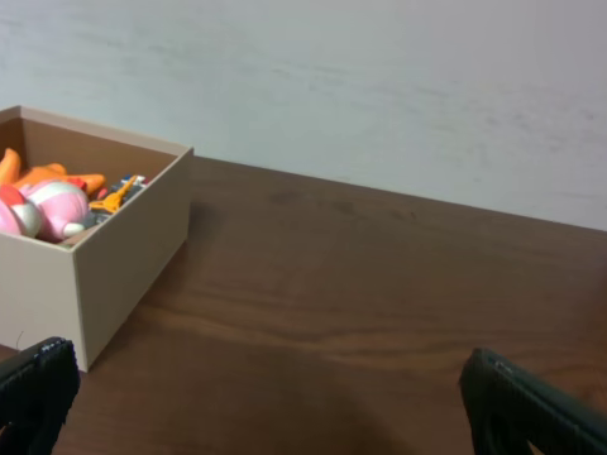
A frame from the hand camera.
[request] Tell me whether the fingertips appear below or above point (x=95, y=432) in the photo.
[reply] Above
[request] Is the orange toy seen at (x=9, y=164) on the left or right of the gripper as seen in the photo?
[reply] Left
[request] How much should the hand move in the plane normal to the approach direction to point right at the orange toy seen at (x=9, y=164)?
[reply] 0.216 metres to the left, 0.024 metres down
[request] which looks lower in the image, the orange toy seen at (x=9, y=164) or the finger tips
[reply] The finger tips
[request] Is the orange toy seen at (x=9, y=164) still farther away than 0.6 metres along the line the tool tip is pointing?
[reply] No
